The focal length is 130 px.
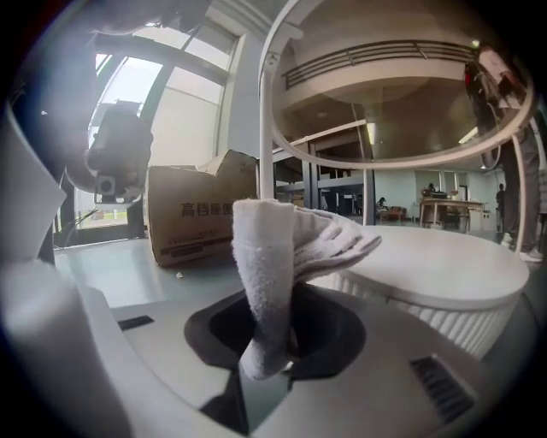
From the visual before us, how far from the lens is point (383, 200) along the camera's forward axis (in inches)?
210.52

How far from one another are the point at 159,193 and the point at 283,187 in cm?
84.8

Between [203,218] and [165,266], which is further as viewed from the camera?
[203,218]

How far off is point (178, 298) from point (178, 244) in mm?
338

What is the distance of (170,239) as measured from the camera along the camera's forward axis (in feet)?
1.71

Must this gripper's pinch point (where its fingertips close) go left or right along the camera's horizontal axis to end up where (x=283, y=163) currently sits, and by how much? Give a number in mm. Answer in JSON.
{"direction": "right", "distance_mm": 70}

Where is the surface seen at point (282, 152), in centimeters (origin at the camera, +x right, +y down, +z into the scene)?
(5.1, -55.3, 100.6)

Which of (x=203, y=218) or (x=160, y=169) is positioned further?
(x=203, y=218)

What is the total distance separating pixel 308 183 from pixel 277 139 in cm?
63.0

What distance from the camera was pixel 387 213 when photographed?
5.25 m

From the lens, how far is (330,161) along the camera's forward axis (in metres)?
0.46

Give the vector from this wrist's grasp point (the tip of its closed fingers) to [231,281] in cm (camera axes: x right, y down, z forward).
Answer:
(-16.5, 18.8, 33.9)

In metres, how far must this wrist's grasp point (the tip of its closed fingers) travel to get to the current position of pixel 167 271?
0.62

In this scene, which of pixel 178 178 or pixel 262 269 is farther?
pixel 178 178

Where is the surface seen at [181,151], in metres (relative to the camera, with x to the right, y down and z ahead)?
(-1.227, -0.866, 1.330)

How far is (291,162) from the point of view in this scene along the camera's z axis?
3.504 ft

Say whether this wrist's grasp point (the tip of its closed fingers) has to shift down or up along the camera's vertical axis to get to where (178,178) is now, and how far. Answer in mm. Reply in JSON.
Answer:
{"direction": "up", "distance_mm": 258}

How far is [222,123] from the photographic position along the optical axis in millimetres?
1562

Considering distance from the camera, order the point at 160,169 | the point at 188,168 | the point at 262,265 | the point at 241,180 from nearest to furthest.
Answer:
1. the point at 262,265
2. the point at 160,169
3. the point at 188,168
4. the point at 241,180

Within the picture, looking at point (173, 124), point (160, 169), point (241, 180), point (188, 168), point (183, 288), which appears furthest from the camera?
point (173, 124)

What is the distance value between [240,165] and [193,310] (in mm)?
890

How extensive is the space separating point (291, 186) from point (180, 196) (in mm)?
754

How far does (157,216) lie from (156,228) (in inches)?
2.20

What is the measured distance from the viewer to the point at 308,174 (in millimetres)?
883

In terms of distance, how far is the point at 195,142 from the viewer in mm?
1457

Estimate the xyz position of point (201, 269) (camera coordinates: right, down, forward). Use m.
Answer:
(-0.343, 0.234, 0.516)

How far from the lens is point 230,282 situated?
0.44m
